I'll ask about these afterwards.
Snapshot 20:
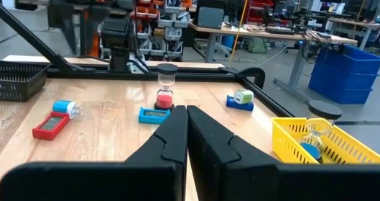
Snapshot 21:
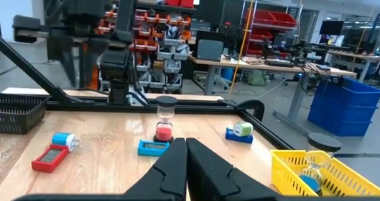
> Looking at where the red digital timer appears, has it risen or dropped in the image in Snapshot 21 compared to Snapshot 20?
dropped
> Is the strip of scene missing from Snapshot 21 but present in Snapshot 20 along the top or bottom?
bottom
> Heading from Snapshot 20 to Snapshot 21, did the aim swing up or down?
up
